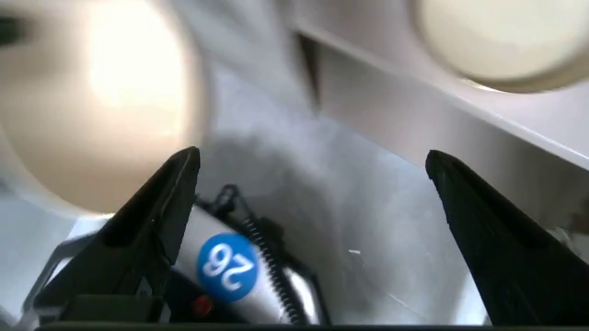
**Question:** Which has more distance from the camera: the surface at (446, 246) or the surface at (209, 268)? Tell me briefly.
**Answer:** The surface at (446, 246), by depth.

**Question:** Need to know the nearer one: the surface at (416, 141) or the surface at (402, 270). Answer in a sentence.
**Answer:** Pretty sure it's the surface at (416, 141).

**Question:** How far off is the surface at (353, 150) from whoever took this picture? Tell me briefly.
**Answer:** Approximately 25.4 inches.

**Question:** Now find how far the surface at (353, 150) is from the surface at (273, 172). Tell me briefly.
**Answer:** About 7.2 inches apart.

